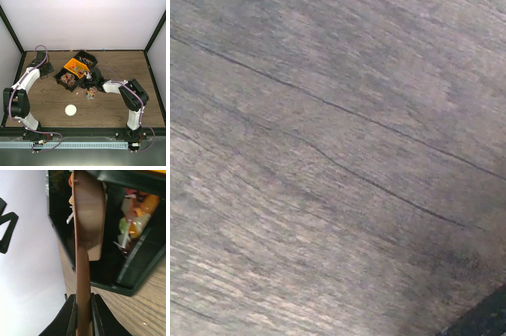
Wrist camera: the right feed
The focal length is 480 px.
How much distance separates the camera from the surface at (439, 192)?
(A) 23.9 centimeters
(B) 58.7 centimeters
(C) 91.9 centimeters
(D) 37.5 centimeters
A

Estimate how far from the lens the surface at (476, 173) is.
(A) 34.6 centimeters
(B) 24.4 centimeters
B

Now find how far the surface at (283, 25) is from the surface at (498, 259).
(A) 16.1 centimeters
(B) 8.9 centimeters
A

Checking: how far is the surface at (425, 276) from my camera right now?
(A) 95.5 centimeters
(B) 47.0 centimeters
(C) 23.1 centimeters
C

Estimate, in the real 3D scene, the distance from the surface at (476, 173) to the surface at (500, 165).
(A) 5.9 centimeters
(B) 11.9 centimeters
(C) 1.5 centimeters
(D) 3.0 centimeters
C

Say whether the surface at (498, 259) is located less than 20 centimeters from the camera that shot this.
(A) No
(B) Yes
A

Say how far the surface at (439, 192) is from the surface at (425, 276).
(A) 2.9 centimeters
(B) 4.3 centimeters
B

How far away does the surface at (283, 25) sit from the point where this was shot?
(A) 12.5 centimeters
(B) 6.4 centimeters
(C) 24.5 centimeters
(D) 48.0 centimeters
C

